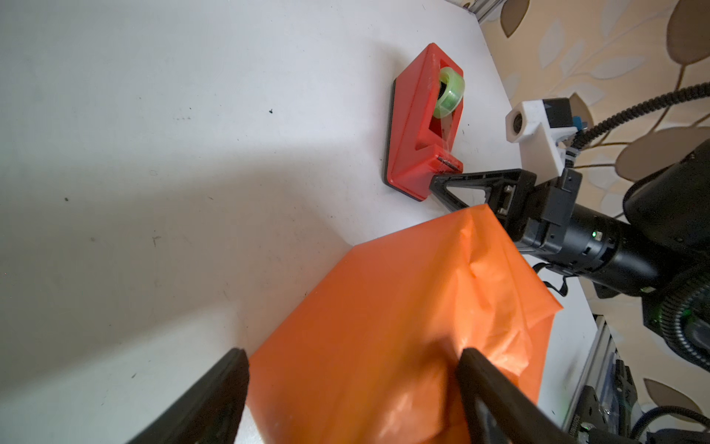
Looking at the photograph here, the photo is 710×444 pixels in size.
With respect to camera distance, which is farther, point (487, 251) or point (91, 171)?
point (91, 171)

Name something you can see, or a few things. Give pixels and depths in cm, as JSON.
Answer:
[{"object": "orange paper", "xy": [403, 326], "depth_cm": 10.3}]

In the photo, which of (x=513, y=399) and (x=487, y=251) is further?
(x=487, y=251)

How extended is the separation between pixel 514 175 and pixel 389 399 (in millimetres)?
236

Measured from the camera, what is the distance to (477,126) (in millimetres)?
441

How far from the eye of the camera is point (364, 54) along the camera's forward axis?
0.316 meters

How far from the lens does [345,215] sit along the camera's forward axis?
0.793ft

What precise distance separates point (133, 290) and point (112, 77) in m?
0.134

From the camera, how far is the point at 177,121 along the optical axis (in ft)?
0.594

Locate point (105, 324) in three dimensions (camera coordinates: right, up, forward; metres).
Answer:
(-0.139, -0.053, 0.137)

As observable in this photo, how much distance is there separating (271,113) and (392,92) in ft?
0.580

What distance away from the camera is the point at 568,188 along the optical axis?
209 mm

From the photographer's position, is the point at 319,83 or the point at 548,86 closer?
the point at 319,83

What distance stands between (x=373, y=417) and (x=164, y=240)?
16.0cm

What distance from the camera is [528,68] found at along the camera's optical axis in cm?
57.2

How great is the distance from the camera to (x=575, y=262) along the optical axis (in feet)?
0.747

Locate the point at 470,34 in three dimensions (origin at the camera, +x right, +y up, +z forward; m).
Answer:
(0.251, 0.376, 0.529)

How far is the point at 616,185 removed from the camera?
1.660ft
